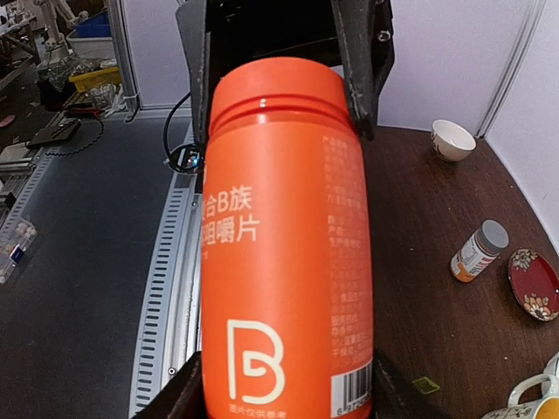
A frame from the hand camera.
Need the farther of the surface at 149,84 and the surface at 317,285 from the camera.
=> The surface at 149,84, by depth.
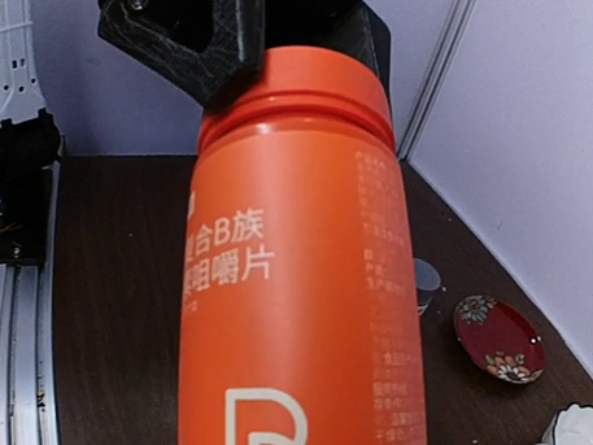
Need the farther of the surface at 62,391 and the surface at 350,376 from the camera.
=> The surface at 62,391, by depth.
